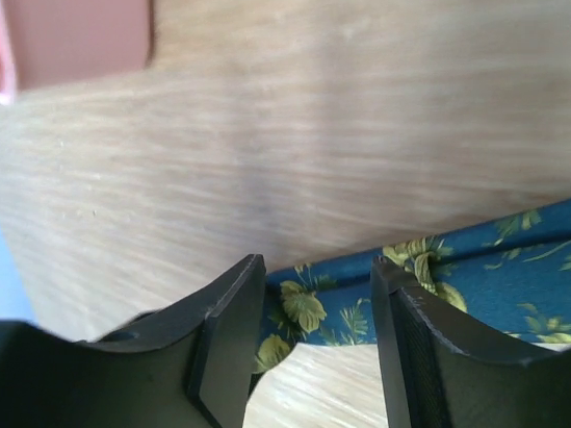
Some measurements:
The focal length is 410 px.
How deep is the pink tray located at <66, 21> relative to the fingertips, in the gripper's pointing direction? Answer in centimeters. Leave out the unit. 12
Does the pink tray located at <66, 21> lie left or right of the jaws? left
